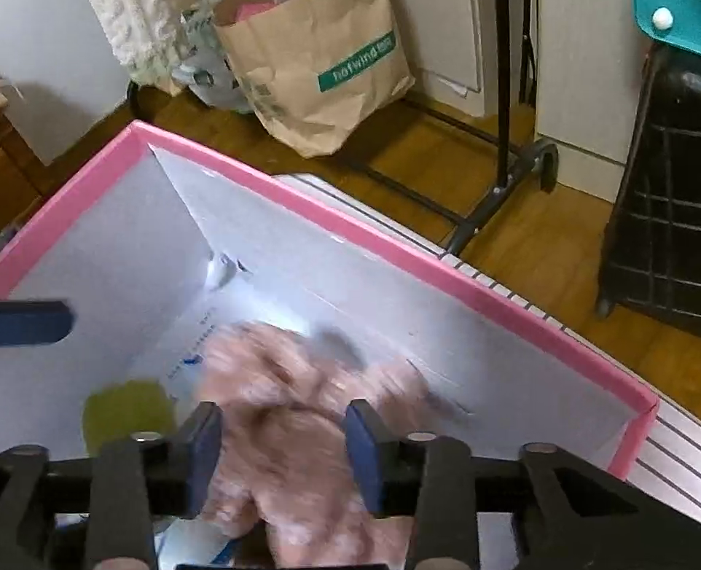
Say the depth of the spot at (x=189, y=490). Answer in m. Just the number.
0.098
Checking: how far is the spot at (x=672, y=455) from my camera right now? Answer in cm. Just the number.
19.5
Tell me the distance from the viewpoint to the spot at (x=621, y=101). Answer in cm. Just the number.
79.4
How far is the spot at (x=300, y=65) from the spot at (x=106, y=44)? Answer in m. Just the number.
0.671
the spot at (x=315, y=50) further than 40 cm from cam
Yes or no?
Yes
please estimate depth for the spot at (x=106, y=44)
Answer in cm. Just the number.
118.5
